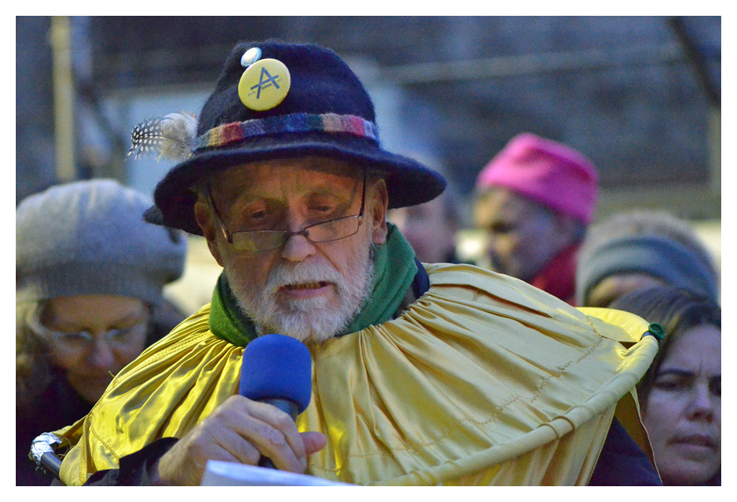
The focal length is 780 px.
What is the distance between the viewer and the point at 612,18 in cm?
864

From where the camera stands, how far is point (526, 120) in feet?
33.9

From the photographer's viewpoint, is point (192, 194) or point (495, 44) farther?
point (495, 44)

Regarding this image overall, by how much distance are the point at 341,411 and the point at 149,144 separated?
97 centimetres

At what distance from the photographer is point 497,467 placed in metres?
1.78

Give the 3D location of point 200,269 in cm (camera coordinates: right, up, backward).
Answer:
(-111, -12, -517)

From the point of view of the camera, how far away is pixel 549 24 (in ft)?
33.2

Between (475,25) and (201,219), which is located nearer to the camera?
(201,219)

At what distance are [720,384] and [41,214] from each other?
2418mm

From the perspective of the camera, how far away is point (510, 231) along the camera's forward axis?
4672 mm

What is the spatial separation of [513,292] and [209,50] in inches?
329

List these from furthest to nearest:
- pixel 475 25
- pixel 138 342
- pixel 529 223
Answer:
pixel 475 25, pixel 529 223, pixel 138 342

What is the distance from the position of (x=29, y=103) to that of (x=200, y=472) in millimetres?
6198

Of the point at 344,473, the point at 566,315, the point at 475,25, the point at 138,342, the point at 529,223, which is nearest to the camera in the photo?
the point at 344,473

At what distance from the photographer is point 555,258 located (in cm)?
446

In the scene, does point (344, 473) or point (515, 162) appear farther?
point (515, 162)

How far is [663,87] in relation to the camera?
9203 mm

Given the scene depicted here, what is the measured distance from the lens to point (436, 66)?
8.48 meters

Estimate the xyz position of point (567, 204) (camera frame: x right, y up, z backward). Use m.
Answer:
(1.19, 0.28, -4.68)

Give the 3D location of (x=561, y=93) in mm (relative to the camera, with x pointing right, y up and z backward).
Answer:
(2364, 1927, -9562)

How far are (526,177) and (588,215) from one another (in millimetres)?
438

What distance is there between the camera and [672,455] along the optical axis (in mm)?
2240

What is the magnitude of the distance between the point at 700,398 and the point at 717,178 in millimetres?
5419
